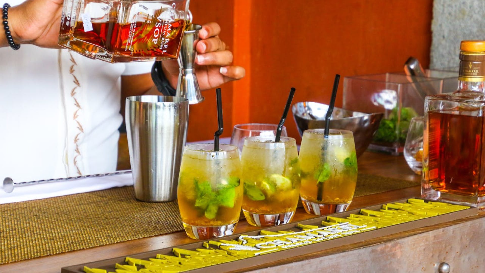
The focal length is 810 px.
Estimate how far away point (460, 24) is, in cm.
164.5
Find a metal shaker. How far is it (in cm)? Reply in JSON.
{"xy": [155, 144], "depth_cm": 114.0}
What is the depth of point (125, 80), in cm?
171.6
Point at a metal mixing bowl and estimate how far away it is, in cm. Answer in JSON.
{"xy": [337, 121], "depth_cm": 139.6}
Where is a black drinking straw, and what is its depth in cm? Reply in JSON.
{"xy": [327, 129], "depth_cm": 108.3}
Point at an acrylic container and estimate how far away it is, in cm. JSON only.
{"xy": [390, 104], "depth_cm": 157.9}
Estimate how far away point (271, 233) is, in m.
0.98
